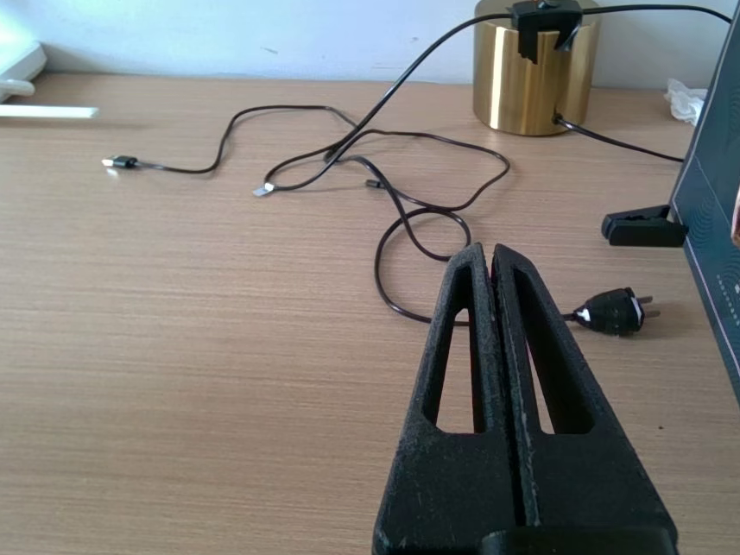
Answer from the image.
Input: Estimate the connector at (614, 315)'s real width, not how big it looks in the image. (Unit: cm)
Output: 3.1
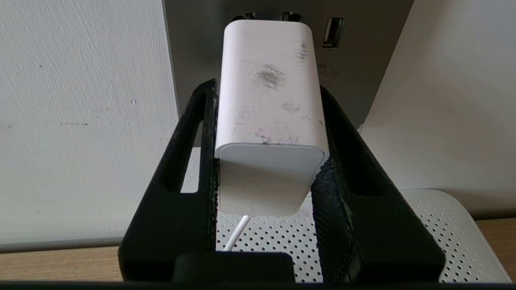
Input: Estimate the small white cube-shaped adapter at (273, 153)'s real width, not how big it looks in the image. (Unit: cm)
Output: 2.7
